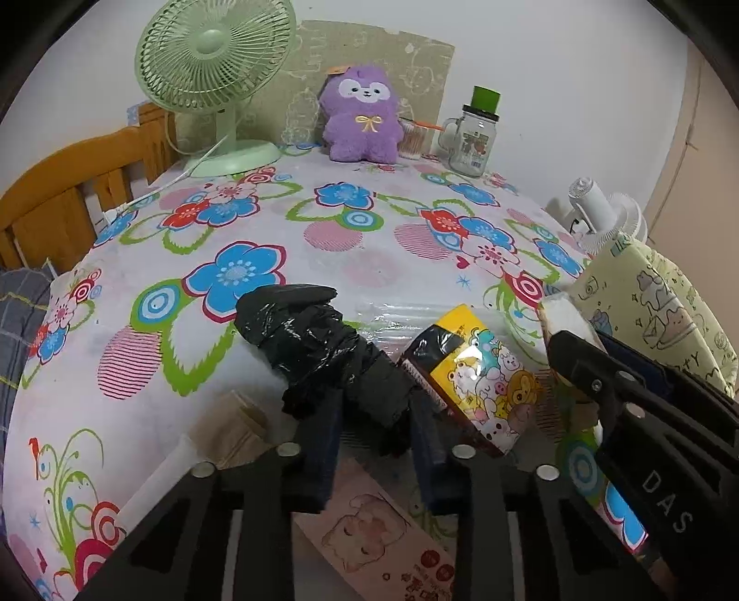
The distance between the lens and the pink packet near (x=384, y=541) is 9 centimetres.
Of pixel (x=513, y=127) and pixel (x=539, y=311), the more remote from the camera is pixel (x=513, y=127).
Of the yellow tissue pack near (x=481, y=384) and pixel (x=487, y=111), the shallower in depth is the yellow tissue pack near (x=481, y=384).
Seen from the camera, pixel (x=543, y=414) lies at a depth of 15 centimetres.
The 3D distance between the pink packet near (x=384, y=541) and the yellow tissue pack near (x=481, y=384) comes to 9 centimetres.
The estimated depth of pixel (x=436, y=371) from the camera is 13 centimetres.
